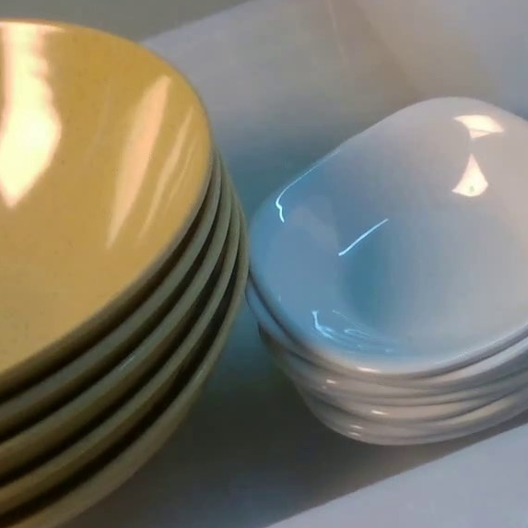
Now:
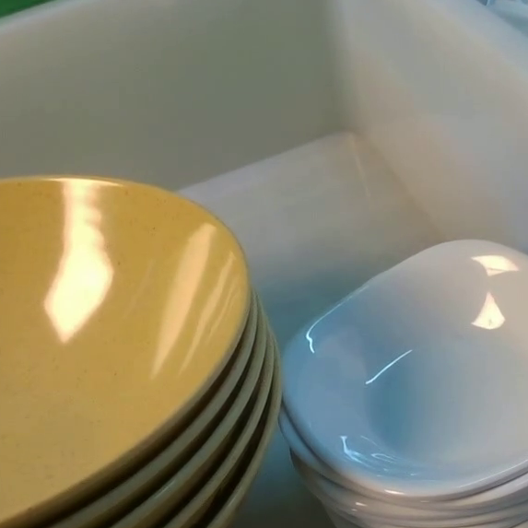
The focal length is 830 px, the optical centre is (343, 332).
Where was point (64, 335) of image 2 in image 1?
[10, 200]
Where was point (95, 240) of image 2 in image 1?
[41, 93]
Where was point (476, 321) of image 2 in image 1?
[457, 188]
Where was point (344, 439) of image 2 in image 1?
[315, 314]
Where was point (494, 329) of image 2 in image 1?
[475, 197]
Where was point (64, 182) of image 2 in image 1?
[4, 27]
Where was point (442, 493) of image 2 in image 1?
[417, 369]
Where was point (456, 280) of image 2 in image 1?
[437, 143]
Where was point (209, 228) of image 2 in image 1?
[166, 81]
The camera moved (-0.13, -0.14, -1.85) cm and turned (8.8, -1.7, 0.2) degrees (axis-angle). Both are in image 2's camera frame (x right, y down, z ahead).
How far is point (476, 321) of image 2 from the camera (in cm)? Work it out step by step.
Same point in image 1: (457, 188)
Lens distortion: small
With the camera's turn undone = (457, 188) rotated by (-8.8, 1.7, -0.2) degrees = (480, 316)
Disparity in y = 316 - 321 = -5 px, too small to triangulate
Depth ≈ 35.7 cm
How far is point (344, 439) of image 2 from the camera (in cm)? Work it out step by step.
Same point in image 1: (315, 314)
Lens distortion: small
With the camera's turn undone = (315, 314) rotated by (-8.8, 1.7, -0.2) degrees = (340, 442)
Disparity in x = 340 - 344 = -4 px, too small to triangulate
Depth ≈ 31.7 cm
